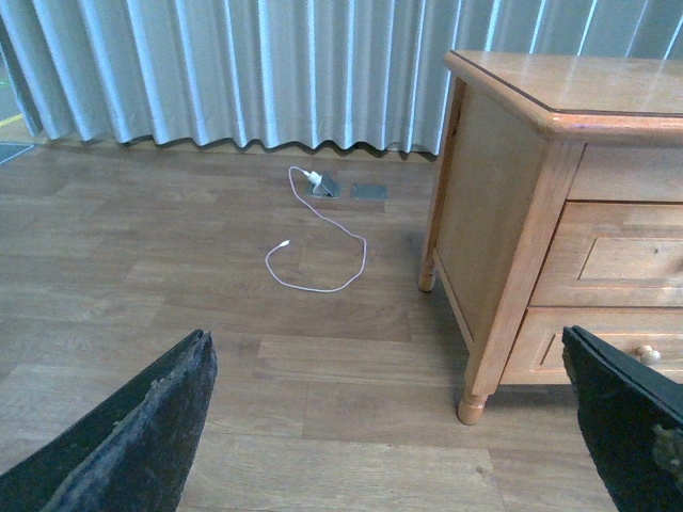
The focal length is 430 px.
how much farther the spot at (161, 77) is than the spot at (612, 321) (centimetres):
107
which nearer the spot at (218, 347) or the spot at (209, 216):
spot at (218, 347)
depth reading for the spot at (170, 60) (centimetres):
159
